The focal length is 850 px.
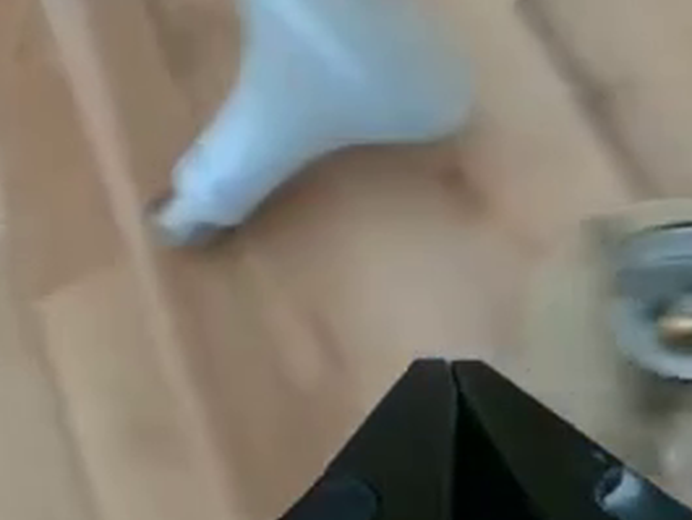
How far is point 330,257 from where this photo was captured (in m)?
0.308

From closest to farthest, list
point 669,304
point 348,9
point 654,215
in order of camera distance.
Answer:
point 669,304, point 348,9, point 654,215

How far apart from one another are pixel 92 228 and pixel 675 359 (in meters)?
0.233

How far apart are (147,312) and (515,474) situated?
26.6 cm

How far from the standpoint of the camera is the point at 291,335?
0.997ft

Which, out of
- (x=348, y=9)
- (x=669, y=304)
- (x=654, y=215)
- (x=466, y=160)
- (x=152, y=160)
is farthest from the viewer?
(x=152, y=160)

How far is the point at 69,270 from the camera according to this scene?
33.8 centimetres

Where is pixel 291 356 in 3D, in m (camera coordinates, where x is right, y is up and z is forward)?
(-0.019, -0.034, 0.302)

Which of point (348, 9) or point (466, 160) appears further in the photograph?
point (466, 160)

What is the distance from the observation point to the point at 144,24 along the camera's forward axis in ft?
1.186

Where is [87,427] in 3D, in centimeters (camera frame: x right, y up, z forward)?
(-9.6, -6.2, 31.7)

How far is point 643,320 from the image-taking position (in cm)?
20.7

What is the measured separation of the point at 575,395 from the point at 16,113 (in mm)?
262

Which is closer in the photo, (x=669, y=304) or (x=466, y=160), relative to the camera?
(x=669, y=304)

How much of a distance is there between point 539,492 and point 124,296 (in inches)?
10.97

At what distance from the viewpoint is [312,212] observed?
0.315 meters

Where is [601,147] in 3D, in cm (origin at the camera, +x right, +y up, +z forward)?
(8.9, 3.9, 29.0)

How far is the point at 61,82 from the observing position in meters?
0.366

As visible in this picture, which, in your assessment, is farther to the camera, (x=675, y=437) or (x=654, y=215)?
(x=654, y=215)

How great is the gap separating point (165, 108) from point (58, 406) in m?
0.125

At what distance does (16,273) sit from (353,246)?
0.142m

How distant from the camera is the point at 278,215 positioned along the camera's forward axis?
0.319 m

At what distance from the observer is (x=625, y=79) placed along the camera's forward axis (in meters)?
0.294
